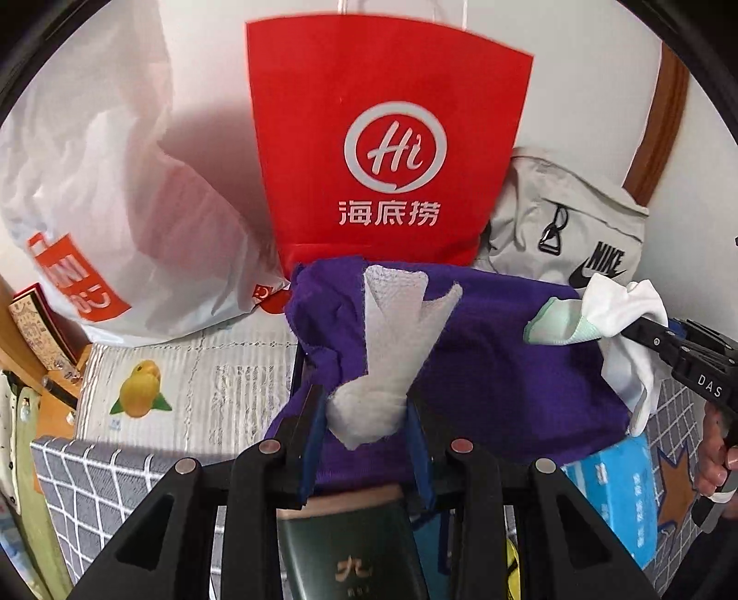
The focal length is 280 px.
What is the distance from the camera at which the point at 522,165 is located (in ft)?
0.845

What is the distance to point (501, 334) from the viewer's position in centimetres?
27.8

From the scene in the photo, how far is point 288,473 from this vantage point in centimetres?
6.9

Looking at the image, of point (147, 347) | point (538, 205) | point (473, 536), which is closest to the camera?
point (473, 536)

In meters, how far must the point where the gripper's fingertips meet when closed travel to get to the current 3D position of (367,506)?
0.072

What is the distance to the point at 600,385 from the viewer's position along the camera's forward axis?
0.235 meters

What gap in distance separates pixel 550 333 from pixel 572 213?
21.3 centimetres

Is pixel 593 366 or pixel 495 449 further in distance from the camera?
pixel 593 366

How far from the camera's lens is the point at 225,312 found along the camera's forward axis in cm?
25.4

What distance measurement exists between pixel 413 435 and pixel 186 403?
0.744 ft

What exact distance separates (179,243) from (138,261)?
37 mm

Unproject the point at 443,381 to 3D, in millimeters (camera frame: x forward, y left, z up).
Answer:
(247, -72, -56)

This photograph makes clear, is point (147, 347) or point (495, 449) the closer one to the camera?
point (495, 449)

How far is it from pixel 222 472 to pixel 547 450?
265 millimetres

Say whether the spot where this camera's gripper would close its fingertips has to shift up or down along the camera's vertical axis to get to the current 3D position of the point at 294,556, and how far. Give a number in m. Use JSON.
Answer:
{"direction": "down", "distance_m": 0.098}

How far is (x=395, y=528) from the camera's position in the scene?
5.15 inches

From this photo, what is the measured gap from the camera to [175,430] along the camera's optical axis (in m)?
0.202

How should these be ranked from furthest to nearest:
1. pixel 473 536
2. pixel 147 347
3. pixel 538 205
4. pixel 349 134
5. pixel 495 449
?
pixel 538 205
pixel 147 347
pixel 495 449
pixel 349 134
pixel 473 536

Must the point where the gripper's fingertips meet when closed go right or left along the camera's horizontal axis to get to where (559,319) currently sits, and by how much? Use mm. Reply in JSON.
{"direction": "right", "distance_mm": 136}

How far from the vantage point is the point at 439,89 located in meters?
0.158

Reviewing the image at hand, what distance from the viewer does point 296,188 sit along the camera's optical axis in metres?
0.225

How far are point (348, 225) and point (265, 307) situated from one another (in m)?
0.122

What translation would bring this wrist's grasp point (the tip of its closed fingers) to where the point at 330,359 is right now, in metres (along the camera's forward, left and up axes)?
(0.111, 0.028, 0.002)

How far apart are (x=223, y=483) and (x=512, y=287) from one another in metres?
0.329

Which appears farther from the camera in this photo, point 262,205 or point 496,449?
point 262,205

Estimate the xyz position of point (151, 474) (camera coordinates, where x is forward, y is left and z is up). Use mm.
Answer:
(158, 175, -126)

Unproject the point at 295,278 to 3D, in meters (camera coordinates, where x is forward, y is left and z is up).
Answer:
(0.300, 0.074, 0.046)
